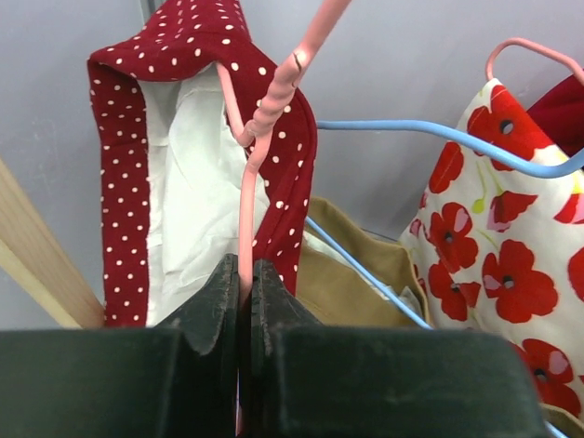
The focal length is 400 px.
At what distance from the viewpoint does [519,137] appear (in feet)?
0.868

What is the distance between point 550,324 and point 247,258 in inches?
8.57

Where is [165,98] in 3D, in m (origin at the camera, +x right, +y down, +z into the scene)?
(-0.062, -0.059, 0.191)

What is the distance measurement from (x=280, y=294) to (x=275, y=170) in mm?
75

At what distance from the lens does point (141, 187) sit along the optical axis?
0.203 meters

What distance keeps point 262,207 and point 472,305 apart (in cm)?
22.5

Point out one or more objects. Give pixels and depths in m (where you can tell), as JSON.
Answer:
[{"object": "poppy-print garment", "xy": [531, 258], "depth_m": 0.258}, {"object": "pink hanger", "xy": [259, 136]}, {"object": "blue hanger", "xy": [460, 136]}, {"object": "red polka-dot skirt", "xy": [121, 164], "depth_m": 0.201}]

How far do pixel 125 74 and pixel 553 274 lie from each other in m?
0.257

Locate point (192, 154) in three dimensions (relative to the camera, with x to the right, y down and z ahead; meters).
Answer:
(-0.047, -0.030, 0.185)

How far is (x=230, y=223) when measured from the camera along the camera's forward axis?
17.6cm

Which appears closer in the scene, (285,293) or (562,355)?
(285,293)

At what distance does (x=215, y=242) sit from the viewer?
0.579ft

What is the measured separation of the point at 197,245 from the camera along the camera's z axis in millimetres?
181

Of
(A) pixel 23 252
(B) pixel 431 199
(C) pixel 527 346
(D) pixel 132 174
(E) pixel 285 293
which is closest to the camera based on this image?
(E) pixel 285 293

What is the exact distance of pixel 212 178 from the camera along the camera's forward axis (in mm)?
181

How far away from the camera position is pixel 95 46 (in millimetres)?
408

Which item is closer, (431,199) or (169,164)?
(169,164)

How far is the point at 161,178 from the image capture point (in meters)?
0.203
